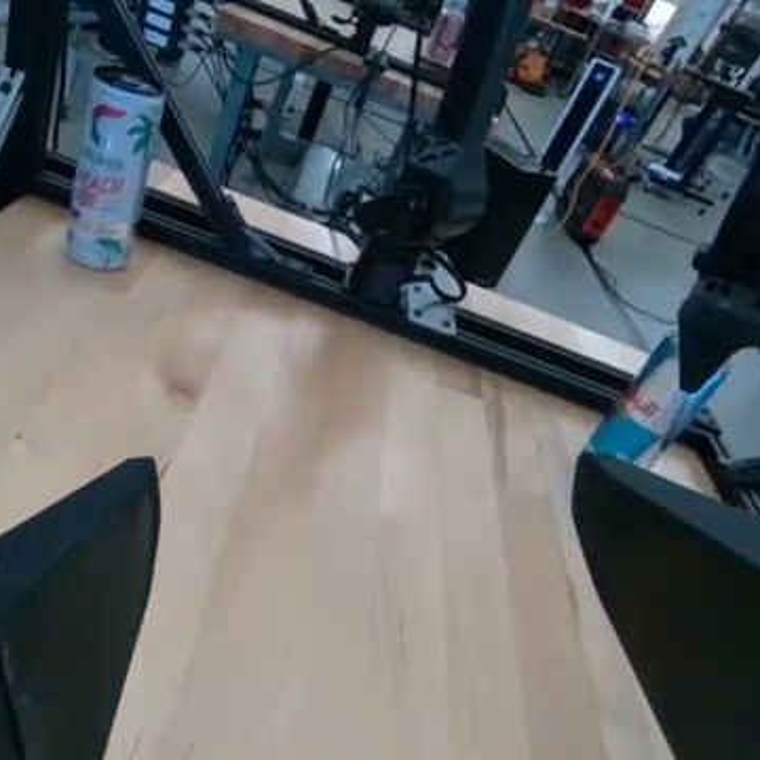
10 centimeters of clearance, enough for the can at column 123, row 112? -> yes
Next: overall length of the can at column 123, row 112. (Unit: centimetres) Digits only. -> 15.3
